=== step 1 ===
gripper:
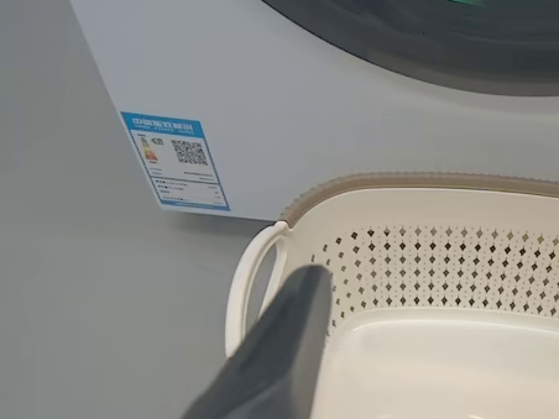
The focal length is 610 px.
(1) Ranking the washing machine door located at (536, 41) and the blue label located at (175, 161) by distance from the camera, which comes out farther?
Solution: the blue label
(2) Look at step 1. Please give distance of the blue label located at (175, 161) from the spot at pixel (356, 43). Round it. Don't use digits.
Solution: nine inches
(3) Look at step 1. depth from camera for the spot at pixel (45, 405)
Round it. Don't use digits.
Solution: nineteen inches
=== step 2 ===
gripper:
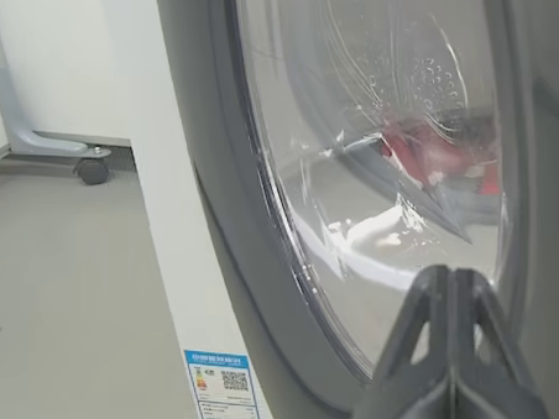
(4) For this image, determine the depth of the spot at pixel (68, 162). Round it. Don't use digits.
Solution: fifty-one inches
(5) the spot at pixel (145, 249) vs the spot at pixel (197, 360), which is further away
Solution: the spot at pixel (145, 249)
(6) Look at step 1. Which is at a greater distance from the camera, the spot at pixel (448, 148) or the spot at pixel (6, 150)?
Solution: the spot at pixel (6, 150)
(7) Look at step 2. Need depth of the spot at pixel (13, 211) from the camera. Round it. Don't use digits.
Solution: forty-six inches
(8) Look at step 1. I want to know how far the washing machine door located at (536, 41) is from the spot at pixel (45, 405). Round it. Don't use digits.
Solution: seventeen inches
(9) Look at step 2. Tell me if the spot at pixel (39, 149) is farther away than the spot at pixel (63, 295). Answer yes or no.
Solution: yes
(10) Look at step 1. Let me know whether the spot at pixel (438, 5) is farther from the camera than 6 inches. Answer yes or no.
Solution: yes
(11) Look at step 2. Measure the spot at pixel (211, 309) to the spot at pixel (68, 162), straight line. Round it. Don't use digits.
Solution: thirty-two inches
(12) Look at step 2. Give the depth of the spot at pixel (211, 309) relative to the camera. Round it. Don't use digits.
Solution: twenty-three inches
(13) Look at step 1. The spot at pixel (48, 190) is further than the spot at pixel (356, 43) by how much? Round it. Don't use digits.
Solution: twelve inches
